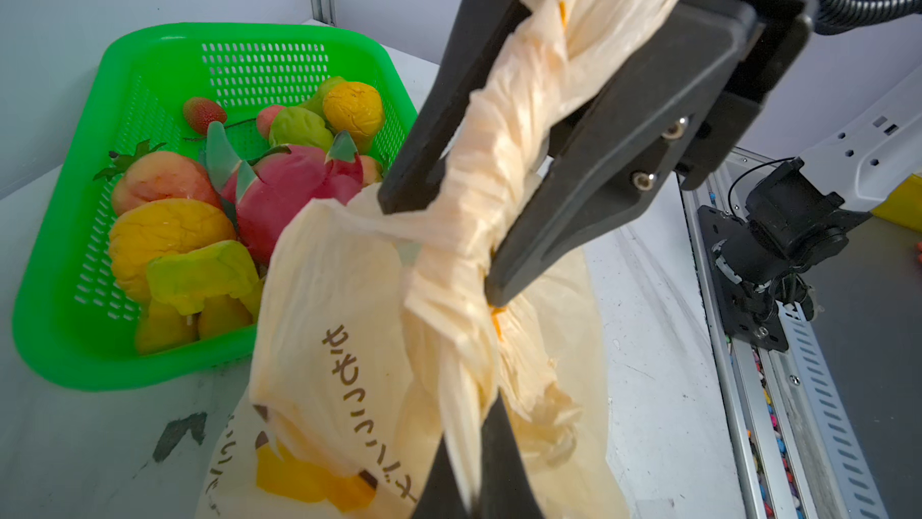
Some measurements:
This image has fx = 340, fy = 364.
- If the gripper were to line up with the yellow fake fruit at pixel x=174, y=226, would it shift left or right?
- Left, judging by the image.
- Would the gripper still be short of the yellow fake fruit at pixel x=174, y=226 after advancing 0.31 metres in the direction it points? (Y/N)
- N
